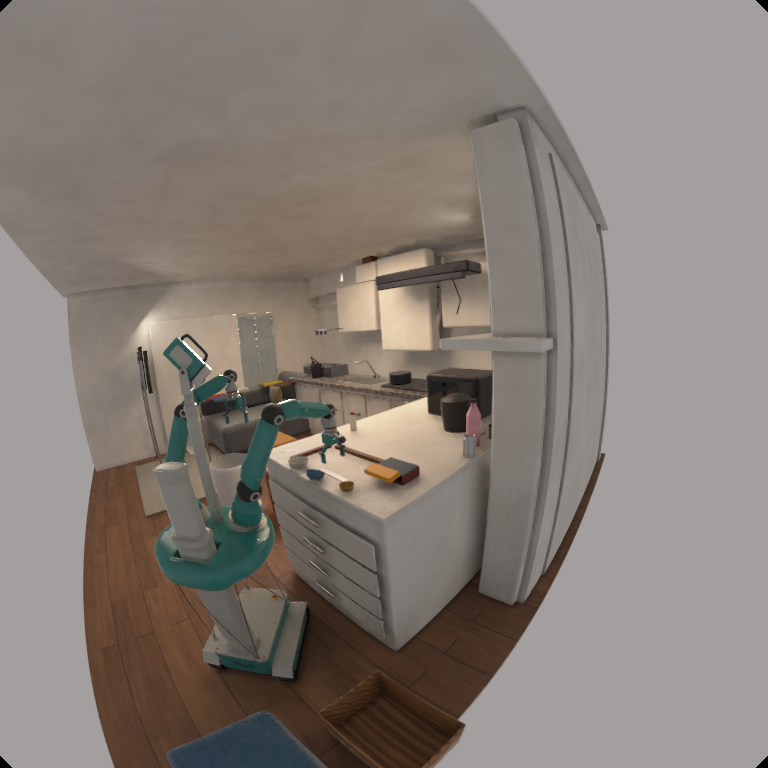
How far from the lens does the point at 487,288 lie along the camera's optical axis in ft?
10.944

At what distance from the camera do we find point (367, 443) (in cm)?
187.4

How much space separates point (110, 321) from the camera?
348.8cm

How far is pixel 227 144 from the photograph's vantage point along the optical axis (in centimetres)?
120.5

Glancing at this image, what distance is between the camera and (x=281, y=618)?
1.330 meters

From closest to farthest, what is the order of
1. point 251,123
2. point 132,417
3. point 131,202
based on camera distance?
point 251,123 < point 131,202 < point 132,417

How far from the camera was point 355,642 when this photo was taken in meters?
1.365

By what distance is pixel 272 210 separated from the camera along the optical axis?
90.03 inches

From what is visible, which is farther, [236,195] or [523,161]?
[236,195]

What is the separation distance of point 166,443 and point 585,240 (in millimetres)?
5828

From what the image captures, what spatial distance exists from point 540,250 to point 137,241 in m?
3.186

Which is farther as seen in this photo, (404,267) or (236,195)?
(404,267)

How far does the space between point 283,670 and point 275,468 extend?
1.118 m

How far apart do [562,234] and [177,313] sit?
510.5cm

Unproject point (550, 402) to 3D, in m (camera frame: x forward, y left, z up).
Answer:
(1.286, -0.732, -0.081)

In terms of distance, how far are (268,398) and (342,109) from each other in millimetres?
4987

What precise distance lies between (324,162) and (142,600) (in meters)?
3.154

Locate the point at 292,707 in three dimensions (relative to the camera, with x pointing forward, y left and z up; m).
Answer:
(0.919, 0.429, -1.518)

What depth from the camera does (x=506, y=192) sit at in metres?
1.173

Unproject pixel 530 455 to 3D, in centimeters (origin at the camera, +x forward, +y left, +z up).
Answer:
(134.0, -66.7, -32.6)

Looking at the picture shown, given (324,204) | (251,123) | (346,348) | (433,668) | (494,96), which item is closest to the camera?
(494,96)

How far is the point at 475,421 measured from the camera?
166.0 centimetres

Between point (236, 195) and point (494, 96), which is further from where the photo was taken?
point (236, 195)
